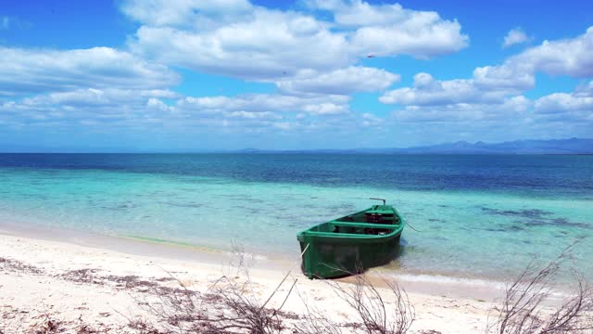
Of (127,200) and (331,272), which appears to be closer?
(331,272)

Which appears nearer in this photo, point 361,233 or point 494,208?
point 361,233

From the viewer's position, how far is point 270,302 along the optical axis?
7.89m

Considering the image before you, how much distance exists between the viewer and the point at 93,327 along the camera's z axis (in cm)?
559

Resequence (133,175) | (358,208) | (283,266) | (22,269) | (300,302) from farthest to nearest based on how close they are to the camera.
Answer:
(133,175) → (358,208) → (283,266) → (22,269) → (300,302)

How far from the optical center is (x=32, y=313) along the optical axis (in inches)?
235

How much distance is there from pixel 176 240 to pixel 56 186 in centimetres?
2175

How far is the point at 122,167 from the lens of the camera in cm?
7044

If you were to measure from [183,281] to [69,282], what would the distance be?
6.83 ft

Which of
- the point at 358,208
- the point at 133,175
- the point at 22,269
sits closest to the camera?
the point at 22,269

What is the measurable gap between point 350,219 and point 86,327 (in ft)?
31.2

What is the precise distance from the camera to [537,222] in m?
18.9

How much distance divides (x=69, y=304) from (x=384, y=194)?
25332mm

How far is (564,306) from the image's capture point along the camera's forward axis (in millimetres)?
4145

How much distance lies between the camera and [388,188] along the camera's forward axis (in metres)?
34.3

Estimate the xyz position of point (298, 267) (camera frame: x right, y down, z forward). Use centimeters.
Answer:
(6, 251, 1115)

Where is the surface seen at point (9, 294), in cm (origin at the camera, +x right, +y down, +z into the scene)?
(-428, 190, 667)

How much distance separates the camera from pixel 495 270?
11.4m

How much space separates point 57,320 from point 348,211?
16.4 meters

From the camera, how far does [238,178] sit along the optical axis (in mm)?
44375

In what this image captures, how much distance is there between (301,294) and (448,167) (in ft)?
247

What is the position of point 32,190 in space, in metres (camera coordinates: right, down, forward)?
(-17.03, 1.53, 28.89)

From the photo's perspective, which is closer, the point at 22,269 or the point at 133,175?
the point at 22,269
